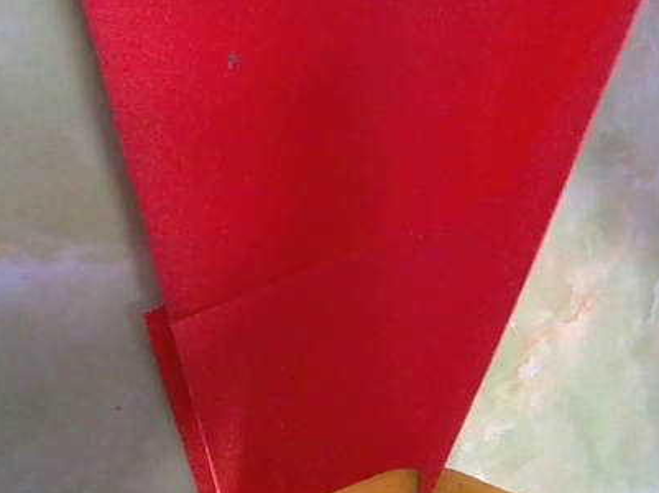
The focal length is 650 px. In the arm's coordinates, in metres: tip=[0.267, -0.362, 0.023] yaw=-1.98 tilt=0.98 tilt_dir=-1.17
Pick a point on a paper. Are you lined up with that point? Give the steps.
Paper: at (365, 147)
Going straight down, the gripper lands at: (409, 460)
Offset right in the picture ≈ -0.009 m
Offset up in the picture ≈ 0.046 m
Picture right, in the arm's axes = (cos(yaw), sin(yaw)) = (cos(-1.98), sin(-1.98)) = (-0.398, -0.917)
Picture up, in the arm's axes = (-sin(yaw), cos(yaw)) = (0.917, -0.398)
Move = offset right × picture right + offset up × picture up = -0.009 × (-0.398, -0.917) + 0.046 × (0.917, -0.398) = (0.046, -0.010) m
Goal = tip + move = (0.267, -0.362) + (0.046, -0.010) = (0.313, -0.372) m
Length of the move = √(0.046² + (-0.010)²) = 0.047 m
Lined up (within 0.02 m)? 0.047 ≥ 0.02, so no
